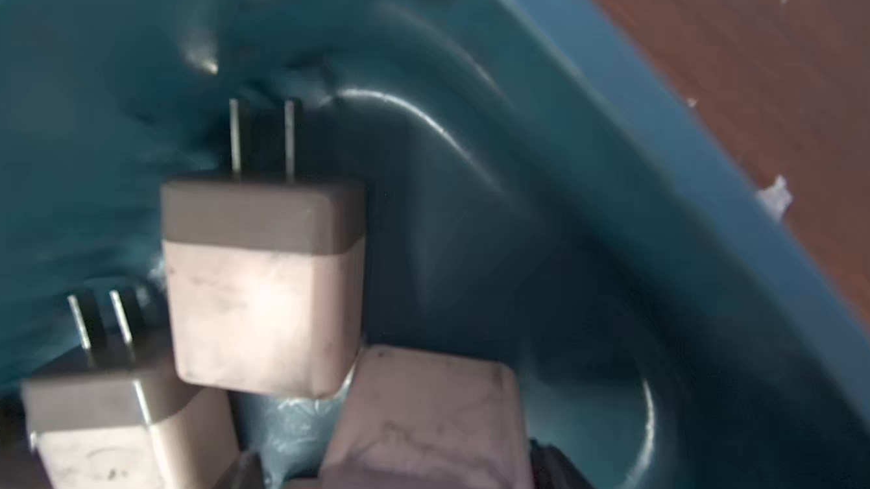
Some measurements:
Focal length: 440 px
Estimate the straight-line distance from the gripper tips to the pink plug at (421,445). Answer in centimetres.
Distance from the claw tips to the pink plug at (421,445) is estimated at 2.0 cm.
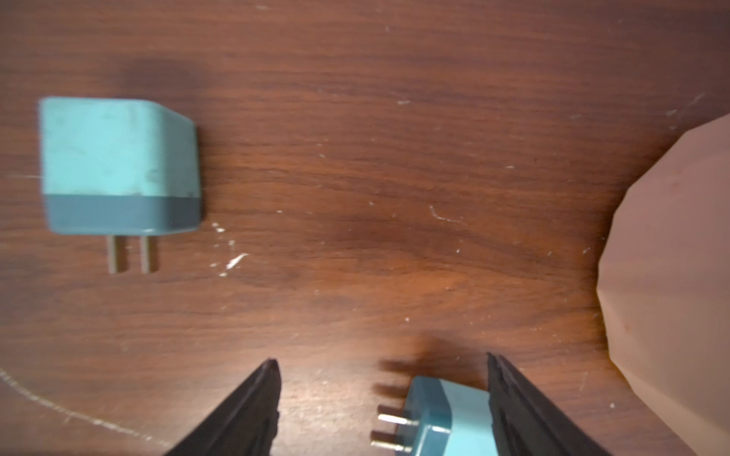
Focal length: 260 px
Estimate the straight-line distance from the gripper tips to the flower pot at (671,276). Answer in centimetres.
Distance from the claw tips to the flower pot at (671,276) is estimated at 11.6 cm.
